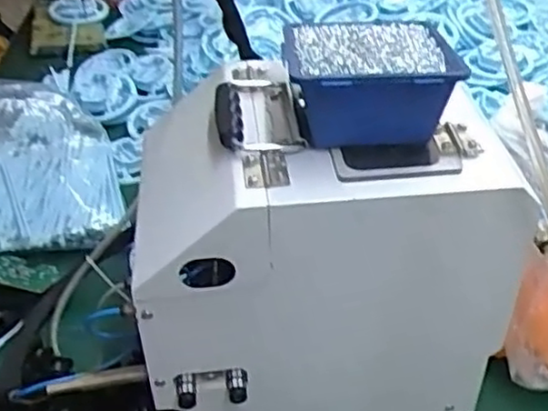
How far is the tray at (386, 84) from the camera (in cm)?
51.9
